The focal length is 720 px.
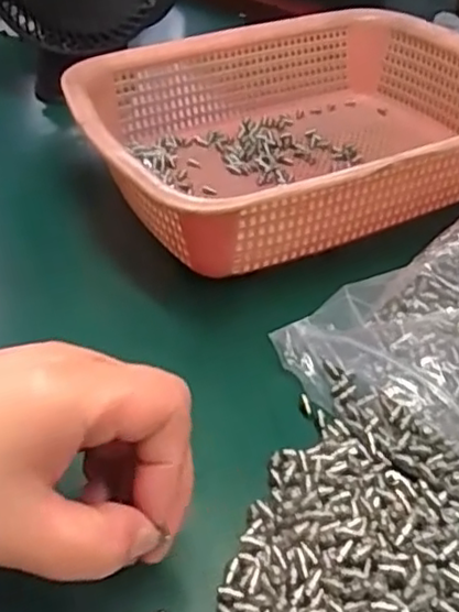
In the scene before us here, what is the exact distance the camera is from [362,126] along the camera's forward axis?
1.901 ft

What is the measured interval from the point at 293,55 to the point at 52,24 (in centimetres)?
20.9

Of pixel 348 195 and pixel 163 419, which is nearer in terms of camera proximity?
pixel 163 419

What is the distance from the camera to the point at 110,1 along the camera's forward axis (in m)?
0.582

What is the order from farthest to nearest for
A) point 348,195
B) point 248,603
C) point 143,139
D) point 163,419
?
point 143,139, point 348,195, point 248,603, point 163,419

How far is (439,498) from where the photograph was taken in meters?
0.313

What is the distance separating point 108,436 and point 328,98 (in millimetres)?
435

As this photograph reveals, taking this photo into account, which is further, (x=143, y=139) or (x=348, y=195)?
(x=143, y=139)

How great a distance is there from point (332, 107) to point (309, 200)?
0.747ft

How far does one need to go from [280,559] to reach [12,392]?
12.7cm

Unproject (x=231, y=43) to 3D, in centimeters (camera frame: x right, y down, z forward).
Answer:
(0.2, -20.4, 53.3)

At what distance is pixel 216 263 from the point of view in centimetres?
41.2

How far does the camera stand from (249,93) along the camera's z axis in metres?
0.566

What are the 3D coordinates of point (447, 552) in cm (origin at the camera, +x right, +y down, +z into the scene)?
(8.3, 9.2, 28.7)

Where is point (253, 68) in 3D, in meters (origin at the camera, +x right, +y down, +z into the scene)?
(0.019, -0.191, 0.555)

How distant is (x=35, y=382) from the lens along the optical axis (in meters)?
0.229

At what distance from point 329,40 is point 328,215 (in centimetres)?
23.0

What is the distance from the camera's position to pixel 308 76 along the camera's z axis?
1.916 ft

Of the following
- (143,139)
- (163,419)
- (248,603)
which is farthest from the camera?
(143,139)

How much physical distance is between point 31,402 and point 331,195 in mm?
229

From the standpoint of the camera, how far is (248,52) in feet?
1.781

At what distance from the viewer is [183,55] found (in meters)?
0.520

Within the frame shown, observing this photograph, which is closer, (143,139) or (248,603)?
(248,603)
